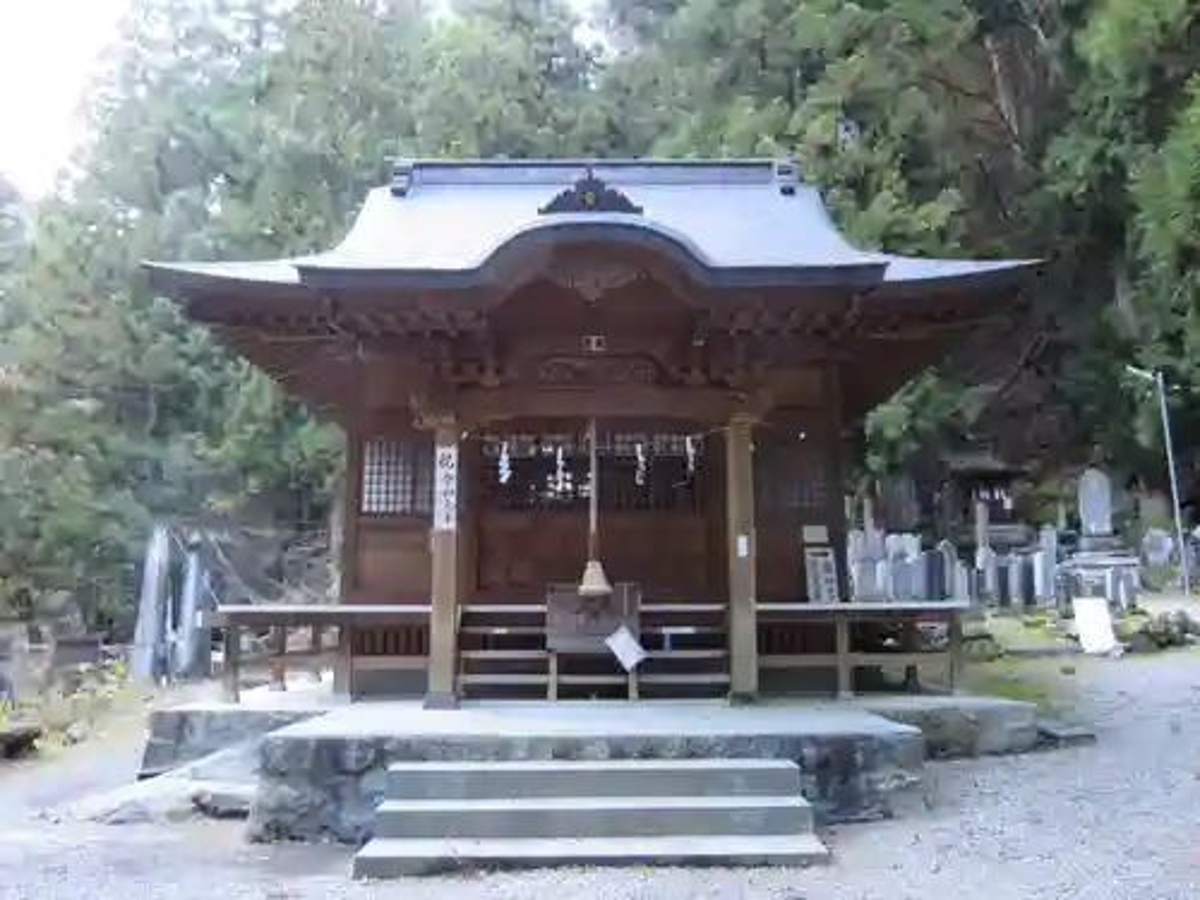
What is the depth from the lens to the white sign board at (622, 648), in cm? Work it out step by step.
Opposite edges: (614, 631), (639, 665)
Actual size parallel to the image plane ≈ 29.6 cm
Apparent size = sqrt((639 - 614)^2 + (665 - 631)^2) = 42 px
Focal length ≈ 1110 px
Distance = focal length * actual size / apparent size = 1110 * 29.6 / 42 = 782.3 cm
